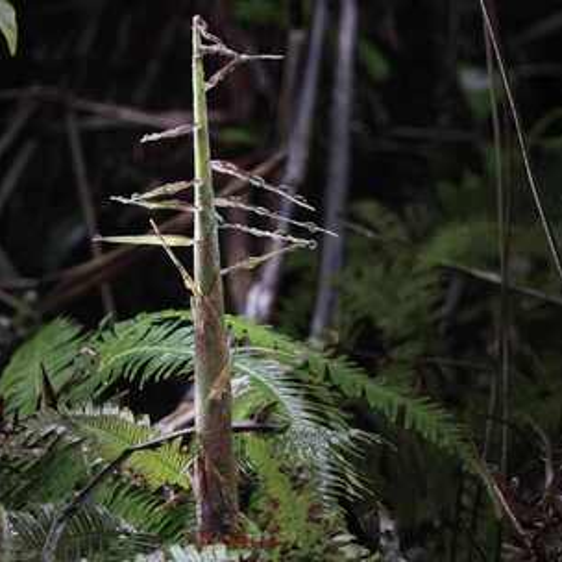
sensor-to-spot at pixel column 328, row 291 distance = 3.34 metres
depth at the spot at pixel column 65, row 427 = 2.18 metres
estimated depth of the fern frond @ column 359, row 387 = 2.28 metres
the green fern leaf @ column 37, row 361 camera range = 2.50 metres
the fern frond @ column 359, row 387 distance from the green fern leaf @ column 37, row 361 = 0.49 metres
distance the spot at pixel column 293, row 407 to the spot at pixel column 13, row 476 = 0.37 metres
